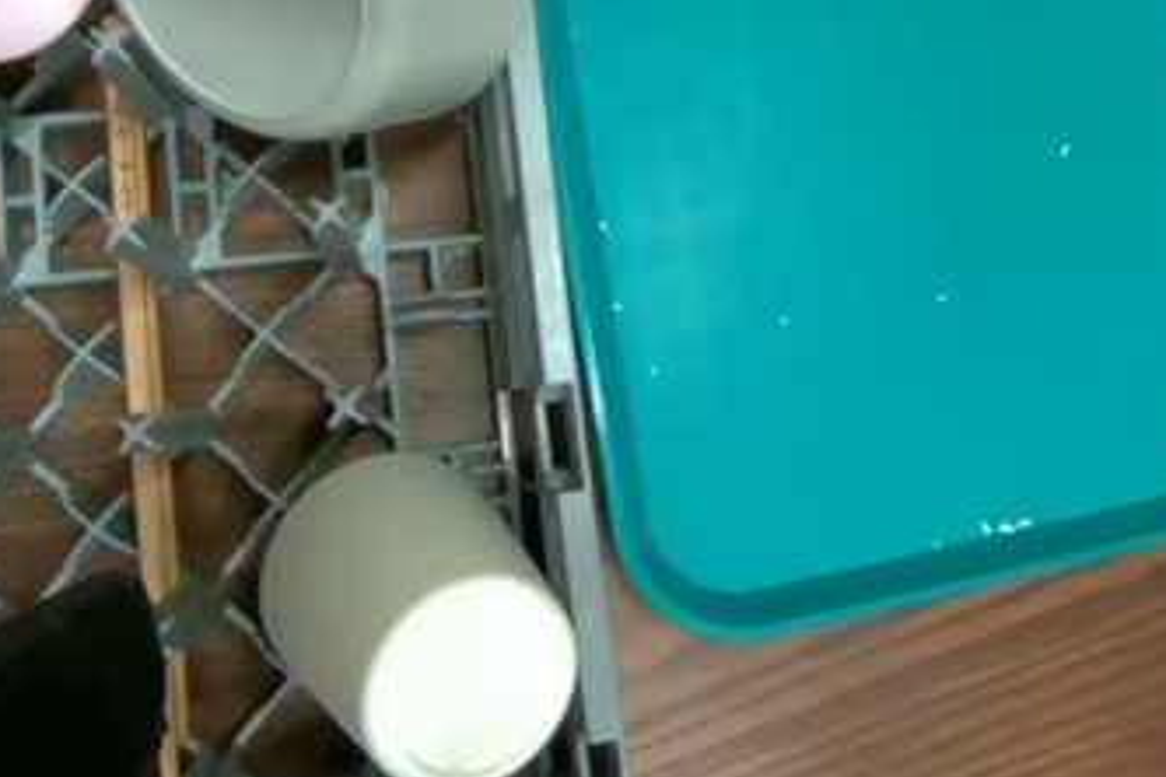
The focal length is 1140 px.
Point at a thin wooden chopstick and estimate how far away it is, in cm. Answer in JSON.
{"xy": [127, 131], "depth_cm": 35.8}
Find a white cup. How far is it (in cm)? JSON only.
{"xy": [414, 617], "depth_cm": 27.7}
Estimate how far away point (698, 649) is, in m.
0.411
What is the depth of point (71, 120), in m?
0.367
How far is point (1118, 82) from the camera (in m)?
0.485
